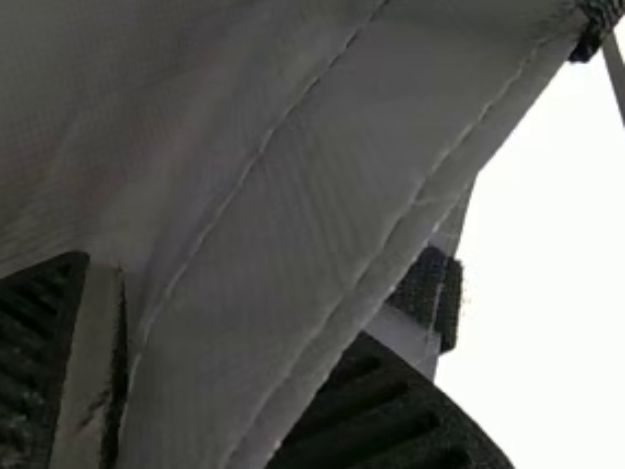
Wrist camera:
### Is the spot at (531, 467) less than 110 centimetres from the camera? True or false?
true

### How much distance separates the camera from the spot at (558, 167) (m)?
0.531 metres

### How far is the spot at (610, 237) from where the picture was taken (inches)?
21.4 inches

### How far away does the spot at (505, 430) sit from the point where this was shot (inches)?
18.3 inches

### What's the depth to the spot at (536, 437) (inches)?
18.7 inches

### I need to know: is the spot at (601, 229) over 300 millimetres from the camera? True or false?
true

